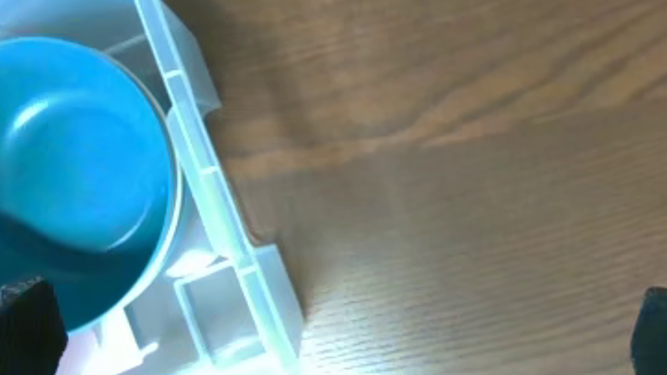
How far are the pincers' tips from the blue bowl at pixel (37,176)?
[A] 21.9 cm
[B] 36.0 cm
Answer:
B
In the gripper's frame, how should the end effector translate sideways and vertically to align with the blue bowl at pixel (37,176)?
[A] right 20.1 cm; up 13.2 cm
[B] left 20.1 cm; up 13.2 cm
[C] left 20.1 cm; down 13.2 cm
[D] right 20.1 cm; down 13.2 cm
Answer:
C
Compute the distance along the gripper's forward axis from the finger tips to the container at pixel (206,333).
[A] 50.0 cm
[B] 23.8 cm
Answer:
B
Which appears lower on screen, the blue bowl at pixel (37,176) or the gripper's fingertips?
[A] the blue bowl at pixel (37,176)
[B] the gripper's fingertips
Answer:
B
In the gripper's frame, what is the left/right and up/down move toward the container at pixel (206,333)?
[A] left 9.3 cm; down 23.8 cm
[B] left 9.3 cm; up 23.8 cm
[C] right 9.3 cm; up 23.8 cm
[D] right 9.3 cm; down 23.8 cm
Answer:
A
